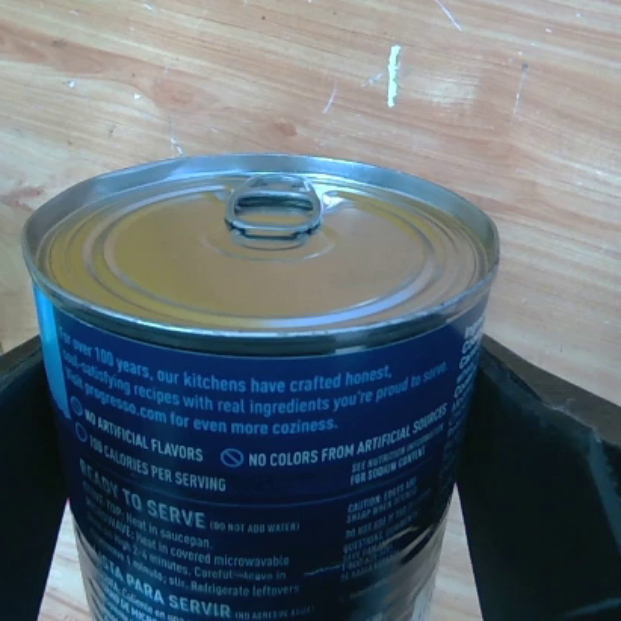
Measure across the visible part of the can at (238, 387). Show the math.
Actual size ≈ 7.0 cm
Edge pixels: (50, 387), (472, 387)
Apparent size = 472 - 50 = 422 px
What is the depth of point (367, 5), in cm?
23.8
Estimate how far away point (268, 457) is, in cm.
8.2
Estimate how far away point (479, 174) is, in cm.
22.2
